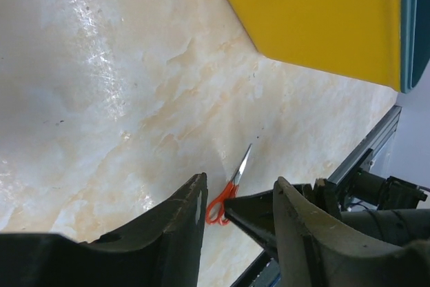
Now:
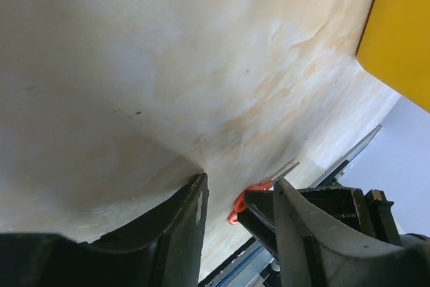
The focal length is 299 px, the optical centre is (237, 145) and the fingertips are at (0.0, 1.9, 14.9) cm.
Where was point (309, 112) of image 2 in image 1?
[241, 105]
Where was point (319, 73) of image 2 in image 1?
[221, 72]
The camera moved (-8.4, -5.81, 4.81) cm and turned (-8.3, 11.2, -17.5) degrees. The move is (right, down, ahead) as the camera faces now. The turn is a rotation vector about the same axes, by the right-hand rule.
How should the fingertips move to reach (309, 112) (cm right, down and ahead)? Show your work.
Match in image 1: (241, 105)
Lens distortion: small
Without the rotation = (241, 105) rotated by (8.3, -11.2, 17.5) degrees = (201, 54)
Parallax in x = 201 - 309 = -108 px
Pixels from centre = 201 - 237 = -36 px
Depth = (focal length × move right - pixels from centre × move ahead) / parallax = (299 × (-8.4) - (-36) × 4.81) / (-108) = (-2511.6 - (-173.16)) / (-108) = -2338.44 / (-108) = 21.7 cm
Right of the camera = (x - centre x) × depth / focal length = (309 - 237) × 21.7 / 299 = 5.2 cm
Down from the camera = (y - centre y) × depth / focal length = (112 - 145) × 21.7 / 299 = -2.4 cm
Offset = (right, down, depth) - fingertips = (5.2, -2.4, 21.7) - (0.0, 1.9, 14.9) = (5.2, -4.3, 6.8) cm
Would closing now pinch that exact spot? no
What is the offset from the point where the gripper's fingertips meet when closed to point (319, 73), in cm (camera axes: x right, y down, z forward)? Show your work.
Match in image 1: (221, 72)
Lens distortion: small
Without the rotation = (221, 72) rotated by (8.3, -11.2, 17.5) degrees = (191, 11)
Parallax in x = 191 - 319 = -128 px
Pixels from centre = 191 - 237 = -46 px
Depth = (focal length × move right - pixels from centre × move ahead) / parallax = (299 × (-8.4) - (-46) × 4.81) / (-128) = (-2511.6 - (-221.26)) / (-128) = -2290.34 / (-128) = 17.9 cm
Right of the camera = (x - centre x) × depth / focal length = (319 - 237) × 17.9 / 299 = 4.9 cm
Down from the camera = (y - centre y) × depth / focal length = (73 - 145) × 17.9 / 299 = -4.3 cm
Offset = (right, down, depth) - fingertips = (4.9, -4.3, 17.9) - (0.0, 1.9, 14.9) = (4.9, -6.2, 3.0) cm
Would closing now pinch that exact spot? no
